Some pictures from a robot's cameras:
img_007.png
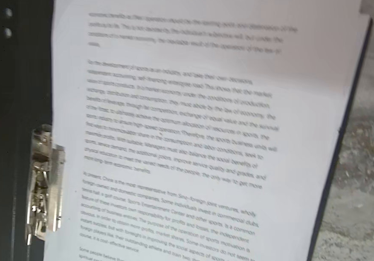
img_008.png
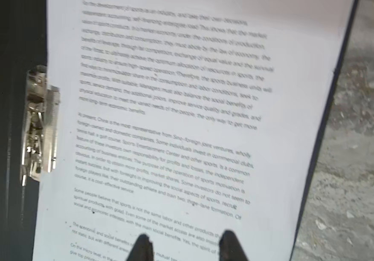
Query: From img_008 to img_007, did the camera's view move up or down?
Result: Up
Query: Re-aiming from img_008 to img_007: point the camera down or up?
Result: Up
